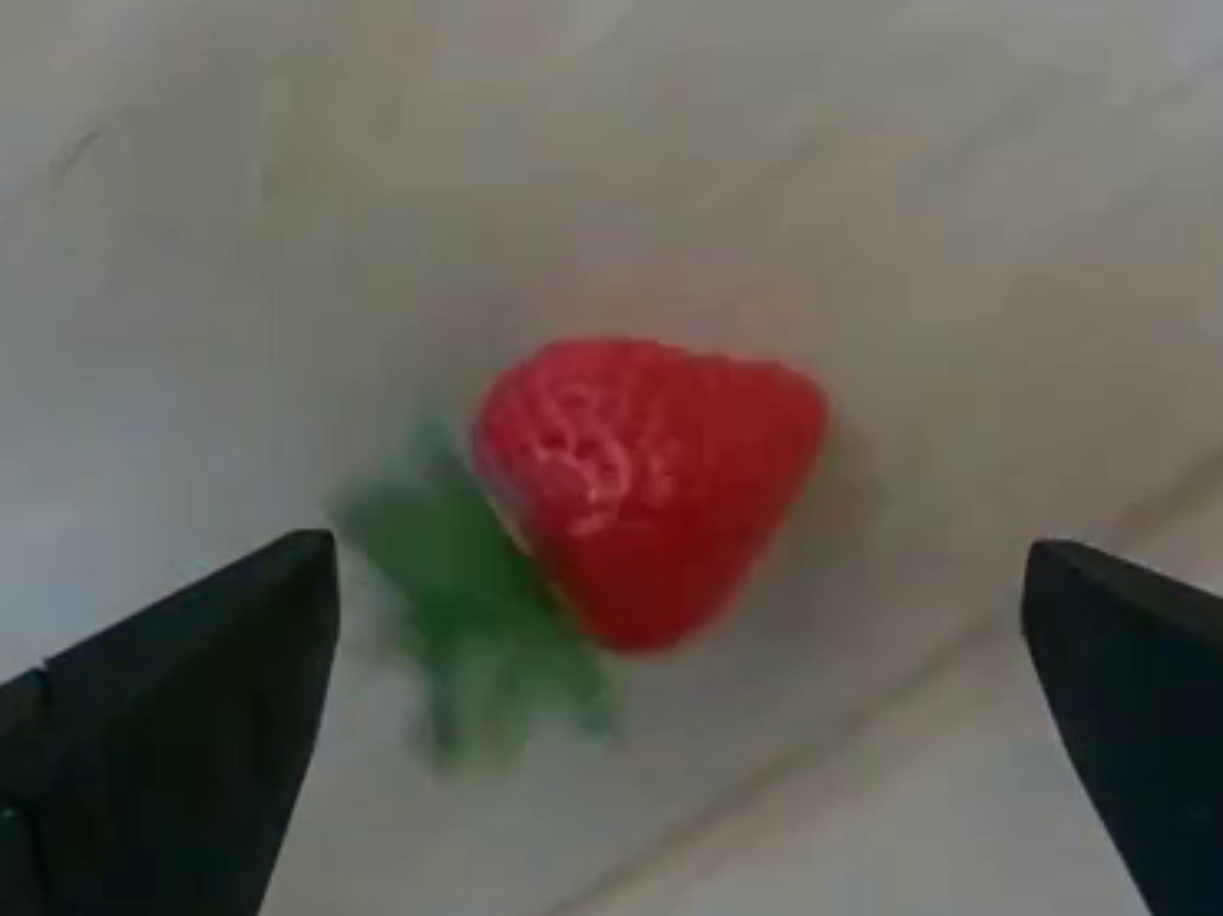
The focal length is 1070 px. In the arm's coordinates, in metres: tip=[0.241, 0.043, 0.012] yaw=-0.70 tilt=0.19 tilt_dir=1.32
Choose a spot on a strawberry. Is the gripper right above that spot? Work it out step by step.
Strawberry: pixel (639, 481)
Where the gripper would land: (686, 580)
Gap right in the image ≈ -0.005 m
Gap up in the image ≈ 0.013 m
Image right, in the arm's axes = (cos(yaw), sin(yaw)) = (cos(-0.70), sin(-0.70)) = (0.765, -0.644)
Image up, in the arm's axes = (-sin(yaw), cos(yaw)) = (0.644, 0.765)
Move = gap right × image right + gap up × image up = -0.005 × (0.765, -0.644) + 0.013 × (0.644, 0.765) = (0.005, 0.013) m
New position = tip + move = (0.241, 0.043) + (0.005, 0.013) = (0.246, 0.056) m
Length of the move = √(0.005² + 0.013²) = 0.014 m
Lined up (within 0.02 m)? 0.014 < 0.02, so yes
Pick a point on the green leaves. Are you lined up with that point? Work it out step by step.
Green leaves: pixel (464, 583)
Where the gripper would land: (686, 580)
Gap right in the image ≈ -0.026 m
Gap up in the image ≈ -0.005 m
Image right, in the arm's axes = (cos(yaw), sin(yaw)) = (cos(-0.70), sin(-0.70)) = (0.765, -0.644)
Image up, in the arm's axes = (-sin(yaw), cos(yaw)) = (0.644, 0.765)
Move = gap right × image right + gap up × image up = -0.026 × (0.765, -0.644) + (-0.005) × (0.644, 0.765) = (-0.023, 0.013) m
New position = tip + move = (0.241, 0.043) + (-0.023, 0.013) = (0.218, 0.056) m
Length of the move = √((-0.023)² + 0.013²) = 0.026 m
Lined up (within 0.02 m)? 0.026 ≥ 0.02, so no
